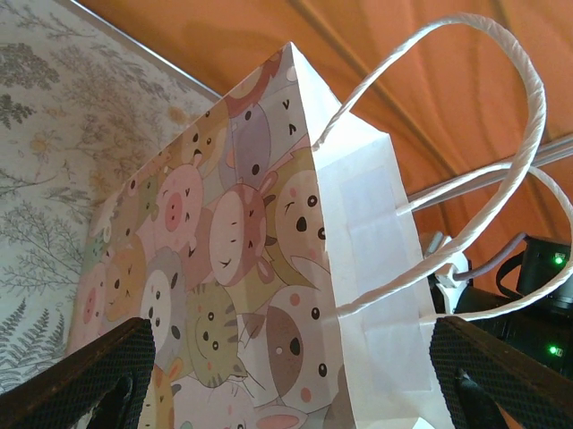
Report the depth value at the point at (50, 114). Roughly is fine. 35 centimeters
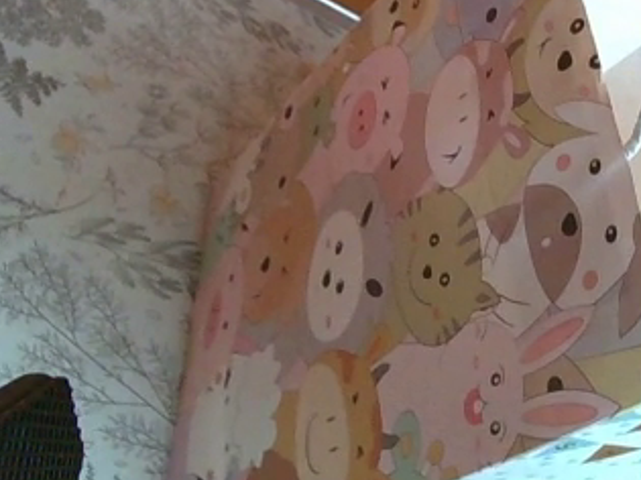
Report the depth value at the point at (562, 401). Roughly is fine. 19 centimeters
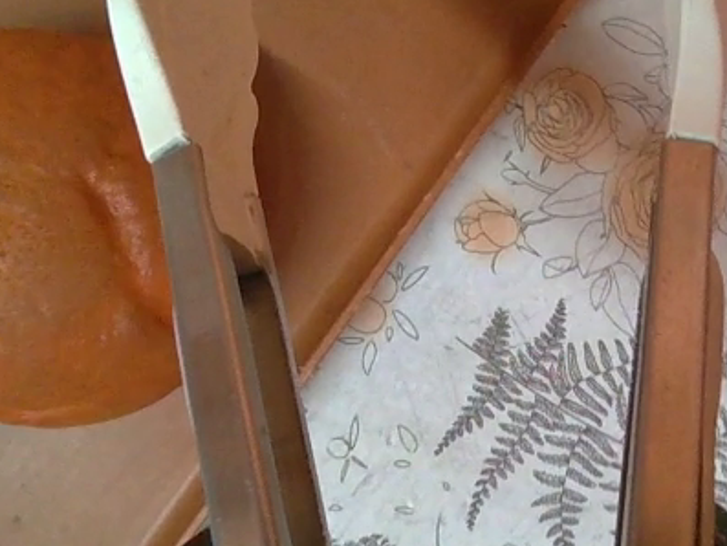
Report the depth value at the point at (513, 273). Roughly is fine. 21 centimeters
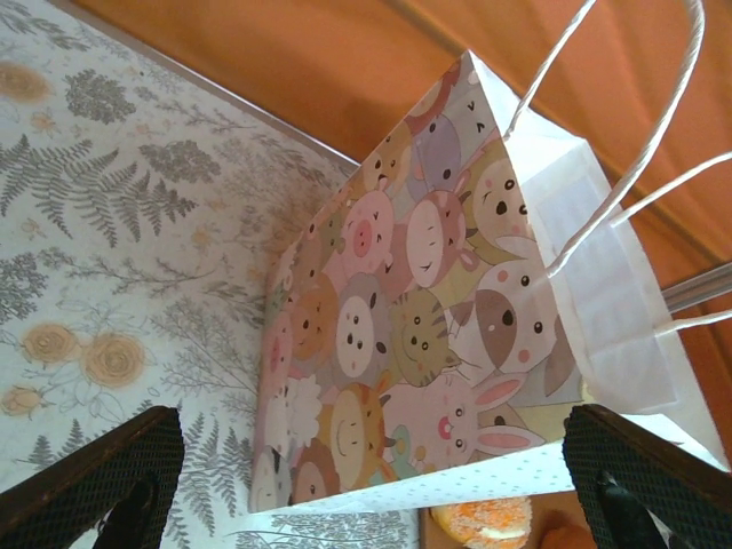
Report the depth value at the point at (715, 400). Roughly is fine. 74 centimeters
